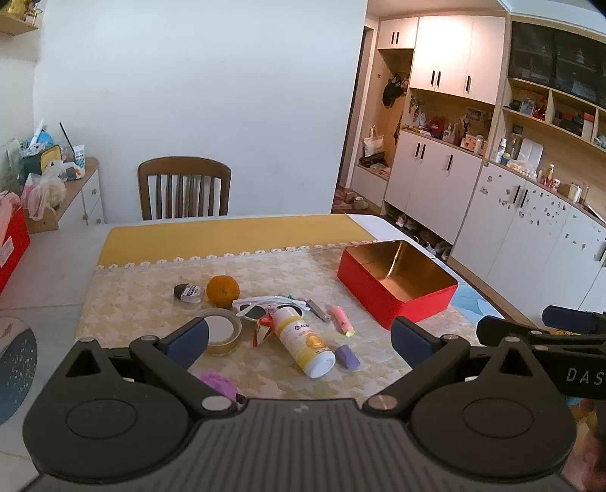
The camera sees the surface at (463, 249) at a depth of 2096 millimeters.
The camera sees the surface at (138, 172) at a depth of 1093 millimeters.
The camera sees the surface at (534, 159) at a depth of 1554 millimeters.
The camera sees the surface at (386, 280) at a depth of 596 millimeters.
